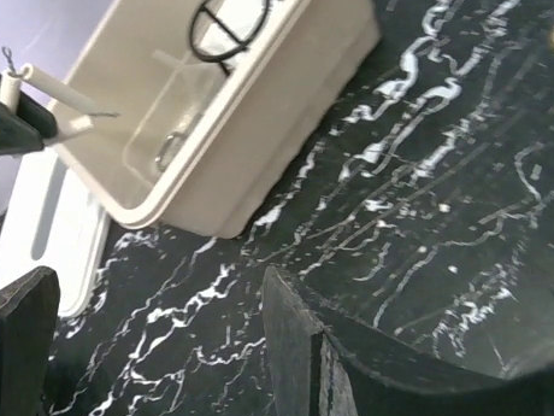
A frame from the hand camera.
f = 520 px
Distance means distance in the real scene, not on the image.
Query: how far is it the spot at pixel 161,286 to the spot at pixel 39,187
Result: 11.0 inches
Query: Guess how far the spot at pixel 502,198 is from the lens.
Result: 16.3 inches
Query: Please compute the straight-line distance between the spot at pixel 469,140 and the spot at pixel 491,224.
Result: 2.8 inches
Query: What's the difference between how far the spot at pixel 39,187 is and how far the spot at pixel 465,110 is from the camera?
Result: 9.6 inches
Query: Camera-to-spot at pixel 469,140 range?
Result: 17.3 inches
